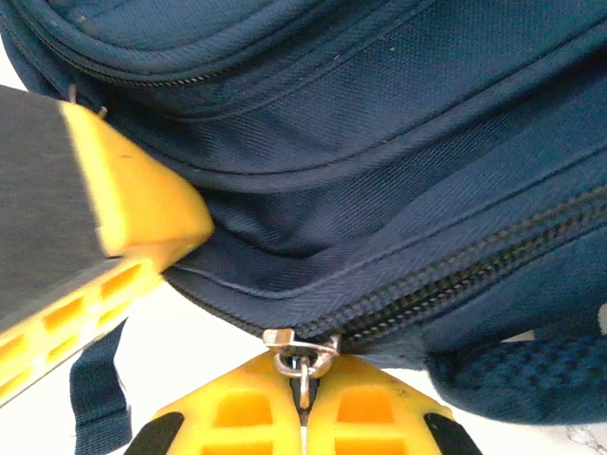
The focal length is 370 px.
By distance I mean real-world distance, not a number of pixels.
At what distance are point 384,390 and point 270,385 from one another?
22 millimetres

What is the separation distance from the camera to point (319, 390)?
71mm

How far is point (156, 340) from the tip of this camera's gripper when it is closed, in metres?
0.124

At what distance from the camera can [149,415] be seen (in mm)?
183

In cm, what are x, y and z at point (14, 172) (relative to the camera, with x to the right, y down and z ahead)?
(-4.6, -0.9, 5.8)

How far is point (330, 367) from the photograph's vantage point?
79mm

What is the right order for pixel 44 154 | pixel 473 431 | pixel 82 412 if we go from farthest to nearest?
pixel 82 412 → pixel 473 431 → pixel 44 154

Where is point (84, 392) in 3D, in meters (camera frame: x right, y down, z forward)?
(-0.111, 0.082, 0.187)

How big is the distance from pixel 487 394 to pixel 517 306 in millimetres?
21

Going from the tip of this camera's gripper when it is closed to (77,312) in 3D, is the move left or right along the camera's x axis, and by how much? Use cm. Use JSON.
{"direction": "left", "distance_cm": 4.4}

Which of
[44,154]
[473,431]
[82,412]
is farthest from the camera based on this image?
[82,412]

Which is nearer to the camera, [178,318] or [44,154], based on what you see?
[44,154]

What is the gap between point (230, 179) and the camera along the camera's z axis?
0.323ft

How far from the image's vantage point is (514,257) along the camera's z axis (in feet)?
0.239

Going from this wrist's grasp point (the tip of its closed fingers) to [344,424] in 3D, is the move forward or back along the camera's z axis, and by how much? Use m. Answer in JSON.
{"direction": "back", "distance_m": 0.033}

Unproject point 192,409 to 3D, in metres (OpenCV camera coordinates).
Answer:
(-0.019, 0.031, 0.064)

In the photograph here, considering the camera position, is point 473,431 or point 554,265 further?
point 473,431

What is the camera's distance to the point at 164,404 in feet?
0.594

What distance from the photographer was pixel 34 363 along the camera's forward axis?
0.078 meters

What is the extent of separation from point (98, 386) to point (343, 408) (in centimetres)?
17.2

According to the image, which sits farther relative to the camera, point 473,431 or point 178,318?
point 178,318

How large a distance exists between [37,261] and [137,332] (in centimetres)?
15.5

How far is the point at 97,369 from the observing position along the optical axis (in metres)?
0.192

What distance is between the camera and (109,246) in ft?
0.205

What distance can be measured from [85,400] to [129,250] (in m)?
0.164

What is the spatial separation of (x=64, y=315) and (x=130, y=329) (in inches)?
5.49

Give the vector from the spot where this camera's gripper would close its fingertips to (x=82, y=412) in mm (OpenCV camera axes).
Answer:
(-110, 54, 89)
